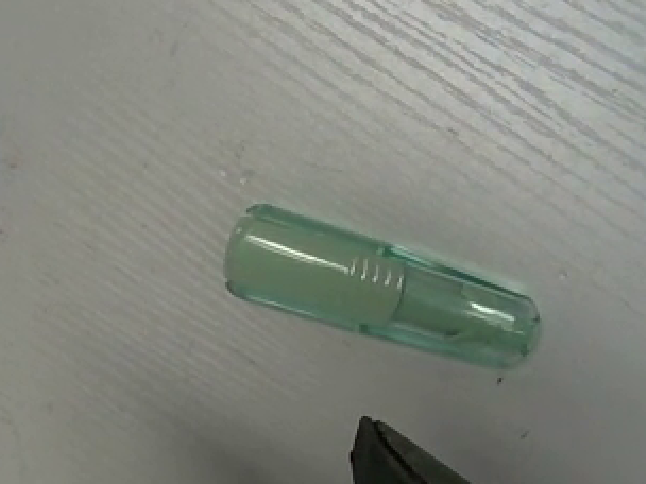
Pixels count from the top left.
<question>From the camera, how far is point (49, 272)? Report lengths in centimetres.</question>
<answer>25.5 cm.</answer>
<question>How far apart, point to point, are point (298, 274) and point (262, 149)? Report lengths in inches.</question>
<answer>1.5 in.</answer>
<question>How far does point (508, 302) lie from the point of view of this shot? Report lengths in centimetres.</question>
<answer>22.6 cm.</answer>
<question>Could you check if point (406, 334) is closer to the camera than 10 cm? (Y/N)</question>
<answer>N.</answer>
